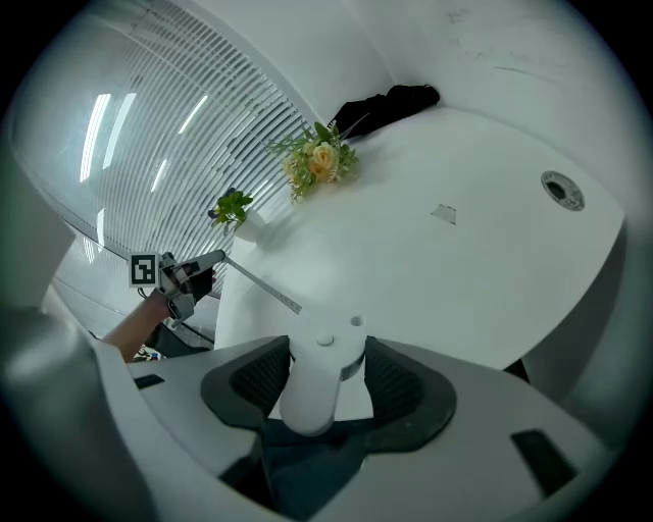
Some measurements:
Checking the white tape measure case at column 318, row 379 against the surface at column 459, row 308, the one with less depth is the white tape measure case at column 318, row 379.
From the viewpoint of this photo, the surface at column 277, row 325 is 22.4 cm away.
The camera sees the surface at column 269, row 181 at a depth of 50.0 cm.
The straight-line distance between the white tape measure case at column 318, row 379 and the surface at column 459, row 308 is 12.9 cm.
